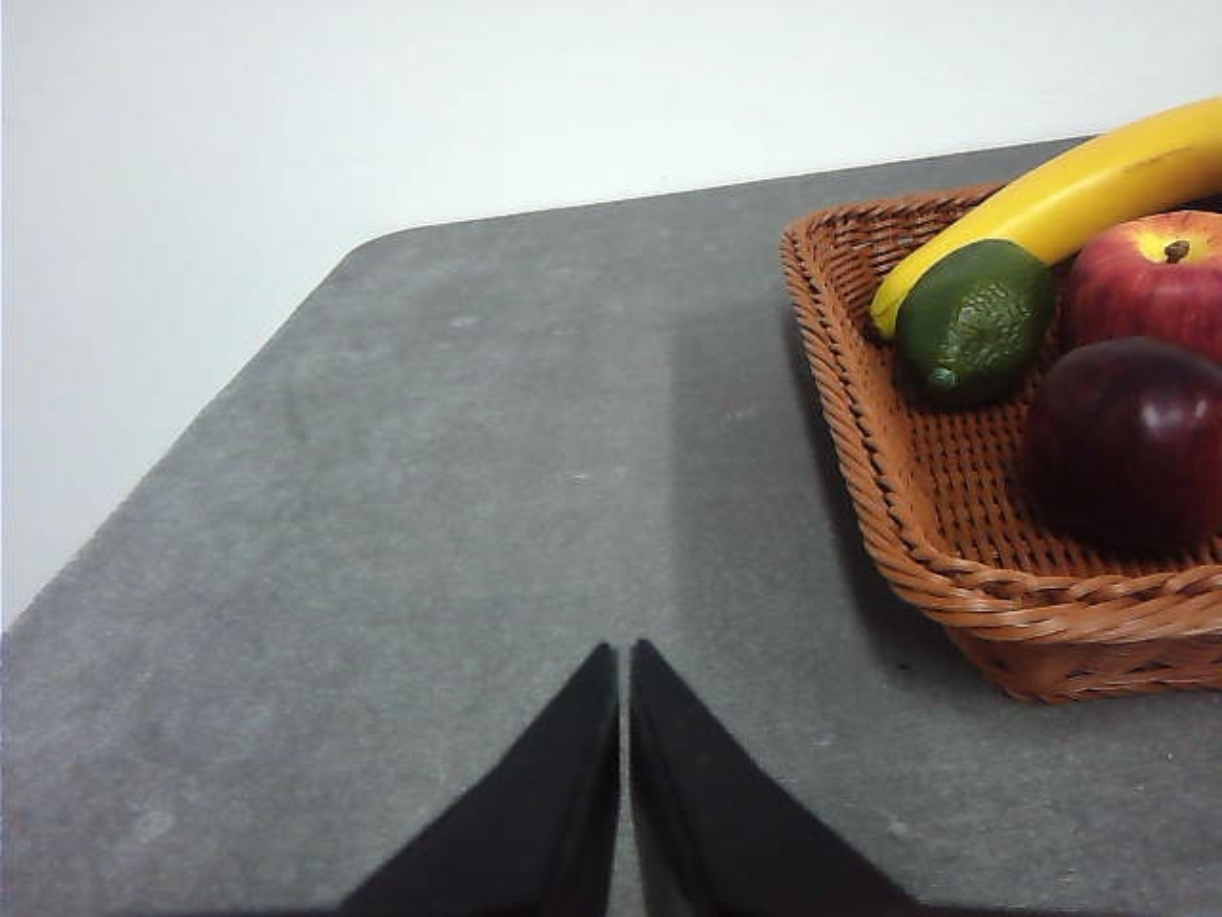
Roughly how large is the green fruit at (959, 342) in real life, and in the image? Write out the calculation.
Physical size ~ 7.1 cm
Edge pixels: (924, 393), (1024, 250)
Size in pixels = sqrt((1024 - 924)**2 + (393 - 250)**2) = 174 px
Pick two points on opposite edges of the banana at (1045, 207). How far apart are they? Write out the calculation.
Physical size ~ 4.1 cm
Edge pixels: (1030, 172), (1067, 254)
Size in pixels = sqrt((1067 - 1030)**2 + (254 - 172)**2) = 90 px
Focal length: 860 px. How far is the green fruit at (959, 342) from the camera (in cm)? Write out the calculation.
Depth = focal length * physical size / size in pixels = 860 * 7.1 / 174 = 35.1 cm
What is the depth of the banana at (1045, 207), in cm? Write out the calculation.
Depth = focal length * physical size / size in pixels = 860 * 4.1 / 90 = 39.2 cm
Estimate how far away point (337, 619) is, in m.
0.323
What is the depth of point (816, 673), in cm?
26.7
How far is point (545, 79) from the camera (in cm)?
66.0
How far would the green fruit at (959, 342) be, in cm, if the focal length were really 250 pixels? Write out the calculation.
Depth = focal length * physical size / size in pixels = 250 * 7.1 / 174 = 10.2 cm
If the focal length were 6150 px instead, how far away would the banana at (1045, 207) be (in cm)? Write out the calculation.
Depth = focal length * physical size / size in pixels = 6150 * 4.1 / 90 = 280.2 cm
